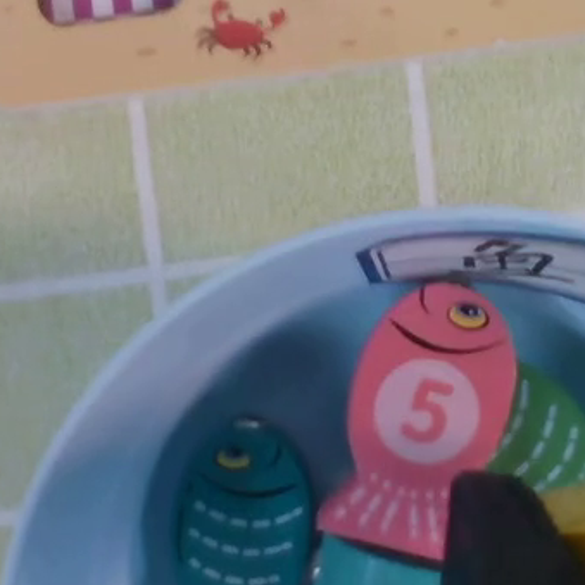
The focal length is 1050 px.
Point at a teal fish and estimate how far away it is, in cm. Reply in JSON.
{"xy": [240, 546], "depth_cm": 16.5}
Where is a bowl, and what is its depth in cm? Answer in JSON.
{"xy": [107, 478], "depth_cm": 15.5}
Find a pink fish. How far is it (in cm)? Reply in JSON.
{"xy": [425, 418], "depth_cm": 15.2}
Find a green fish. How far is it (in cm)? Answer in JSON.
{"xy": [563, 432], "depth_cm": 16.2}
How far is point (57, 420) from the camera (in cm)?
18.4
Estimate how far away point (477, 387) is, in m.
0.151
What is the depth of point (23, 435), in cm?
18.5
